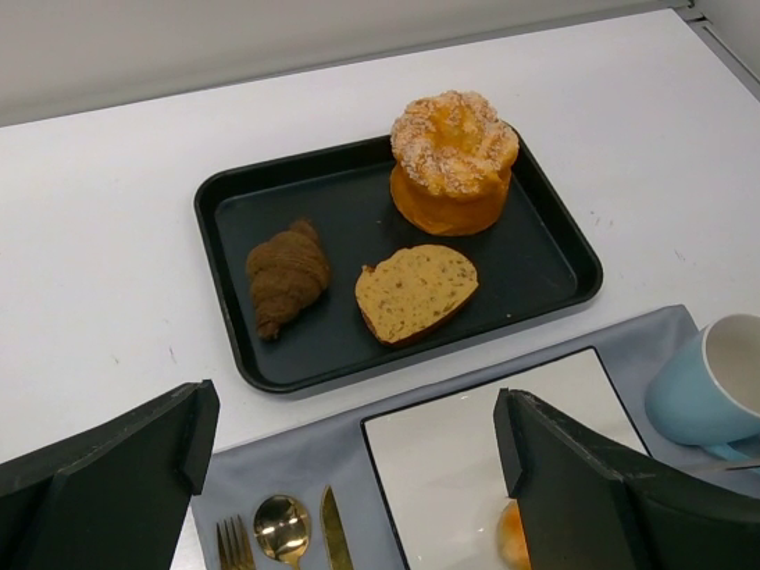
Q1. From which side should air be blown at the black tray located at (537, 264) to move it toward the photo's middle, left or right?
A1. Right.

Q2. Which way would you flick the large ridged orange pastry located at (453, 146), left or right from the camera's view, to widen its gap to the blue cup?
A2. Left.

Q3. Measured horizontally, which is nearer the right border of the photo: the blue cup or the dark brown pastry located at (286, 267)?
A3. The blue cup.

